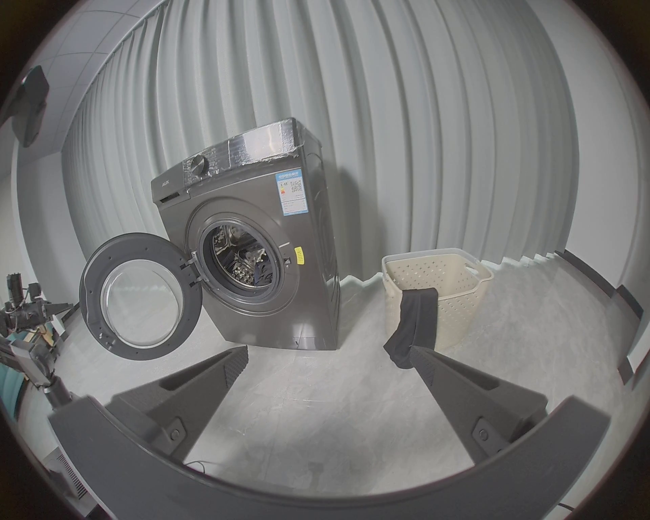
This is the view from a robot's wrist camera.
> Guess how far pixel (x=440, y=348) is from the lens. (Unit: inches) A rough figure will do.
Around 24 in
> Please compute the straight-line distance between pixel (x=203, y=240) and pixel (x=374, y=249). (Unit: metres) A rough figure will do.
Around 0.90 m
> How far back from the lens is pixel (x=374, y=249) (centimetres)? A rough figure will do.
Around 107 cm
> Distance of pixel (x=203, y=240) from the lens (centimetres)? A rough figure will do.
Around 53 cm
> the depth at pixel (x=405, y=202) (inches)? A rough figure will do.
Around 36 in
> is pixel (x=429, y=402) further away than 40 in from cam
No
